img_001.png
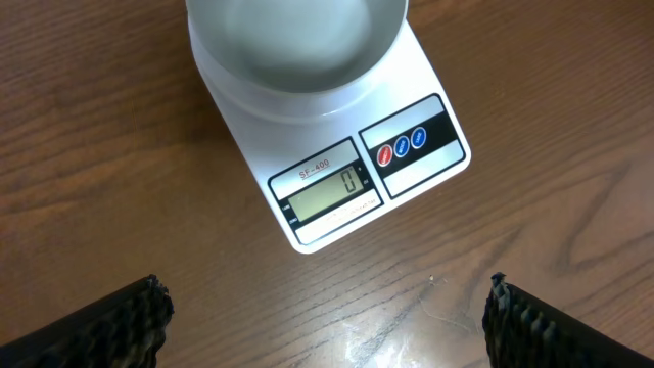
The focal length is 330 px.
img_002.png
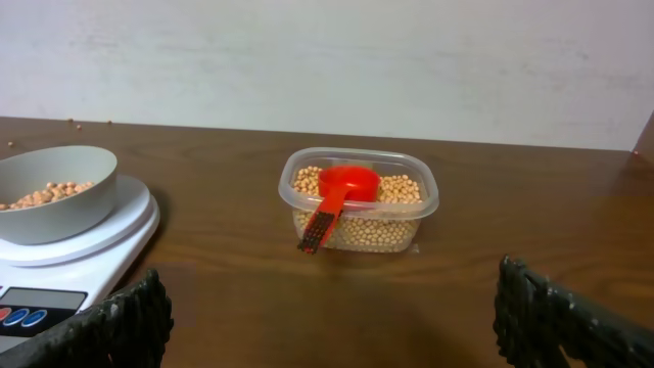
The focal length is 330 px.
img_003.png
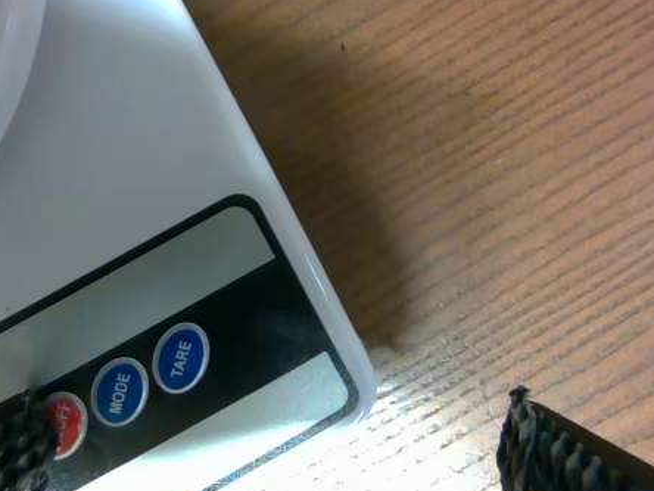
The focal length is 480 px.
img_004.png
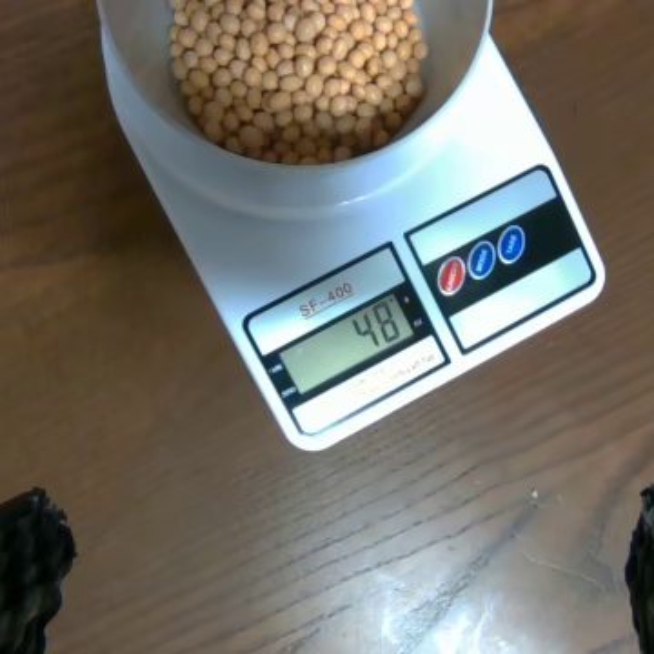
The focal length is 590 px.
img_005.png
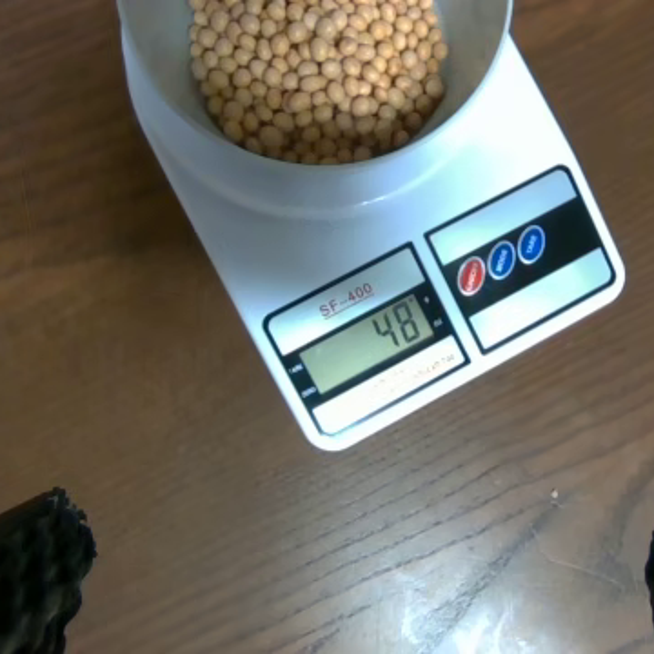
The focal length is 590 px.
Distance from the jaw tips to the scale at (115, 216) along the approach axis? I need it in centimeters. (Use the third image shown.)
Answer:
1.3 cm
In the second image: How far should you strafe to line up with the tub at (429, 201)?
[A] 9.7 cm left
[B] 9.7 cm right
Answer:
B
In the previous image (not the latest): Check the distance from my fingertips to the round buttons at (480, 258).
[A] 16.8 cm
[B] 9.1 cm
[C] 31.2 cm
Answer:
A
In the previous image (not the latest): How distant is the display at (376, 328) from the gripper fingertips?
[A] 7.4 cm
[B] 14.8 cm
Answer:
B
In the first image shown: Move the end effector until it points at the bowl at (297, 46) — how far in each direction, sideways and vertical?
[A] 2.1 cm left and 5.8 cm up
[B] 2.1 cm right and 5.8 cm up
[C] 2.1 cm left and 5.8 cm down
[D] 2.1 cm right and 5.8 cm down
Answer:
A
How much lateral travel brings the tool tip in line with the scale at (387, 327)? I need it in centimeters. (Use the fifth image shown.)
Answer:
0.6 cm right
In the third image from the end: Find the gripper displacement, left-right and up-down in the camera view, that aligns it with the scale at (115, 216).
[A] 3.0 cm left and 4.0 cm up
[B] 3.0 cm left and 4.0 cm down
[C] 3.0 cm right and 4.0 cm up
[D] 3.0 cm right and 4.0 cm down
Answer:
A
